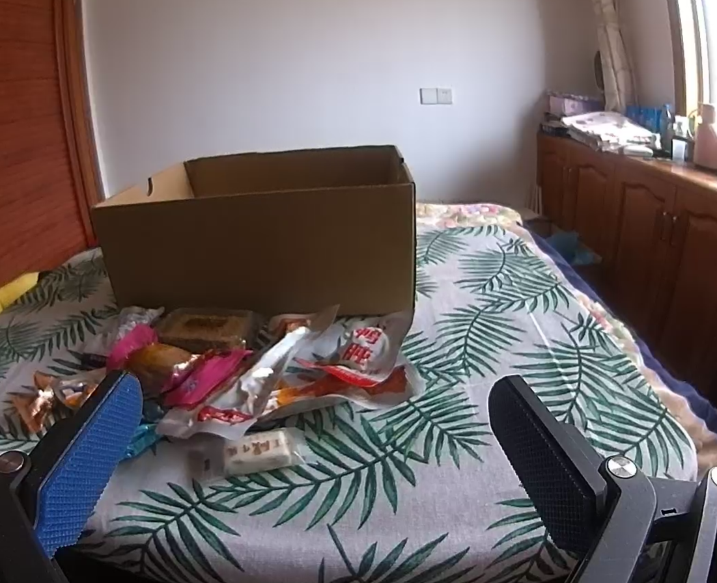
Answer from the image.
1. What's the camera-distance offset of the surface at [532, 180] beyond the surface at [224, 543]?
It's 2.02 m farther away.
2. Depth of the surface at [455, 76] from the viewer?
1.94 m, roughly.
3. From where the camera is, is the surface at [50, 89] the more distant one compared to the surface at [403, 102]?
nope
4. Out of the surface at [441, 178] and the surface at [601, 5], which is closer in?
The surface at [601, 5], by the look of it.
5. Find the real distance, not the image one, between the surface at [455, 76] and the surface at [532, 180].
~0.73 m
